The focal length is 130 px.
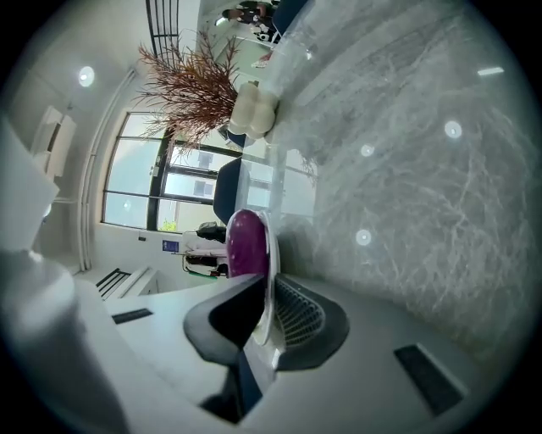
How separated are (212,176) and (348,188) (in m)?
3.955

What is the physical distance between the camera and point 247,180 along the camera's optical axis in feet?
1.249

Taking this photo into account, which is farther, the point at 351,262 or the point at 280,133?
the point at 280,133

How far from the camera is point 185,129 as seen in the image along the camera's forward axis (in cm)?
19.9

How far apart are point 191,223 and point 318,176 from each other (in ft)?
13.150

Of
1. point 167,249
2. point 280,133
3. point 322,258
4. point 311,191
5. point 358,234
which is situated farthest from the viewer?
point 167,249

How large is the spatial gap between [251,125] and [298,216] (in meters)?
0.210

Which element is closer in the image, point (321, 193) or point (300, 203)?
point (321, 193)

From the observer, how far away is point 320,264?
9.8 cm

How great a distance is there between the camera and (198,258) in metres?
2.713

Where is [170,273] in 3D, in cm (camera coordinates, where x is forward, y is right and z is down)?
(286.6, -279.8, 166.1)

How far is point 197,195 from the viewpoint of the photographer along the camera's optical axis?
335.7 centimetres

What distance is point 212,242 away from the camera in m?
3.028

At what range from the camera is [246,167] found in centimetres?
42.5

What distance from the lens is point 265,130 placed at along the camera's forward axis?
0.779 ft

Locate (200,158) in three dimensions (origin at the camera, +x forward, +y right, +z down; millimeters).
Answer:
(3276, -2037, -1626)

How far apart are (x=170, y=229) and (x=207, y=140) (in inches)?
111.58
